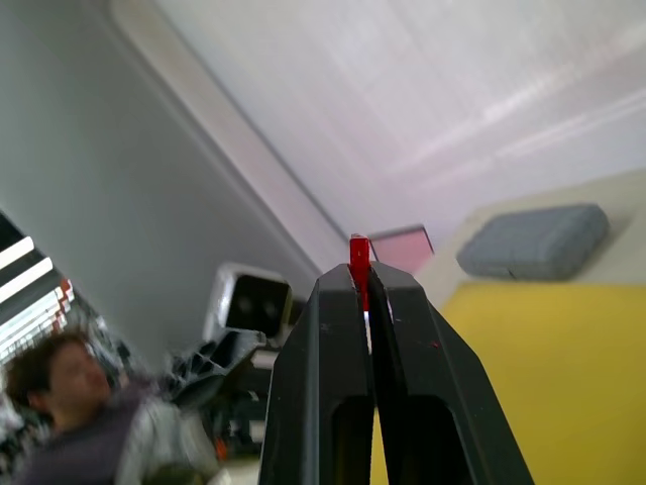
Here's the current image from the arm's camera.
Operator: Range to the small red fuse at (359,256), in mm?
Robot: 93
Operator: Estimate depth: the spot at pixel (247,441). Give it in mm.
Robot: 196
Operator: How far does the camera sit from the spot at pixel (335,333), in mm?
Robot: 65
Operator: How far does the camera sit from the spot at pixel (221,321), in mm?
Robot: 231
Operator: How far from the camera would you say the spot at pixel (225,304) is, in mm?
Robot: 238
Operator: Give me the range from the camera to the spot at pixel (254,370). Give it in mm.
Robot: 208
Operator: Tell me how far into the scene the spot at pixel (362,331) sits, measured from the camera. Give it in mm.
Robot: 67
Operator: Compute the depth of the spot at pixel (406,281) in camera coordinates. Give it in mm.
Robot: 81
